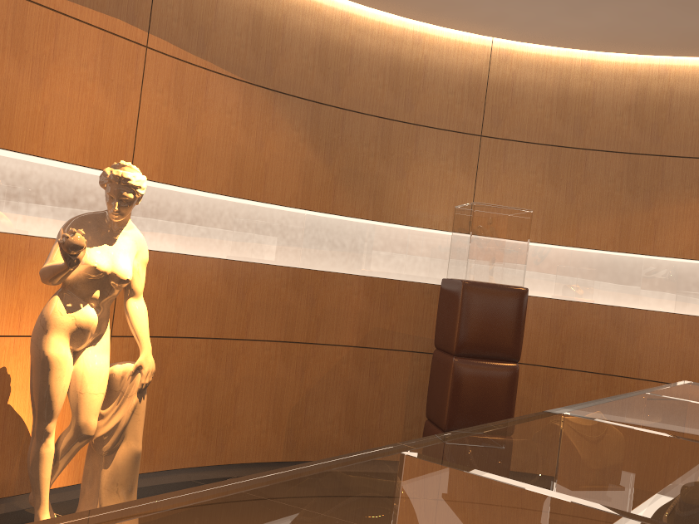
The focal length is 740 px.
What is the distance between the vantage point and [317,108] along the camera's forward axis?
5097mm

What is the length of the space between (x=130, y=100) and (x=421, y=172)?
2.18 m

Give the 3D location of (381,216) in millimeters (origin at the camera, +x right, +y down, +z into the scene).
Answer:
(229, -331, 5344)

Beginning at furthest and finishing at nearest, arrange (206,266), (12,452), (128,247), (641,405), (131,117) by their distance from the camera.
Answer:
(206,266) → (131,117) → (12,452) → (128,247) → (641,405)

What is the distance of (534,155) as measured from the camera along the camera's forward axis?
18.2 ft

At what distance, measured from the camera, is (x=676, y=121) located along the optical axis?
542 centimetres

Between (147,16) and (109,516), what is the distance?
13.3ft

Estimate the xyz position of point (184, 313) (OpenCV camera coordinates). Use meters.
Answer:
(-1.02, 0.32, 4.58)

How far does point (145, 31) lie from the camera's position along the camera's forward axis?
422 centimetres

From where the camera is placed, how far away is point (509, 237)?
15.5 ft

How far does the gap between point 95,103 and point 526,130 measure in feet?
10.3

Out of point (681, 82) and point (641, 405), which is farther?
point (681, 82)

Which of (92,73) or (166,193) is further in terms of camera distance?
(166,193)

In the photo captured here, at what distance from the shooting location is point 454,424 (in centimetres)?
462

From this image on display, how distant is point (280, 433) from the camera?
507cm

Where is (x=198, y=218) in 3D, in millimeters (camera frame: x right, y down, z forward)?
(-942, -269, 4612)

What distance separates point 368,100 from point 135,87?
174cm

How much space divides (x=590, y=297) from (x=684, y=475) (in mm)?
4662

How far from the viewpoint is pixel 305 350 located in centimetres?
514

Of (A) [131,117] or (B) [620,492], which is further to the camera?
(A) [131,117]

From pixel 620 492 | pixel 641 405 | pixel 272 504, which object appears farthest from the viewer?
pixel 641 405

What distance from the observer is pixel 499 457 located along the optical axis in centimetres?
102

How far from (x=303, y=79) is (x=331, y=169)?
64 centimetres
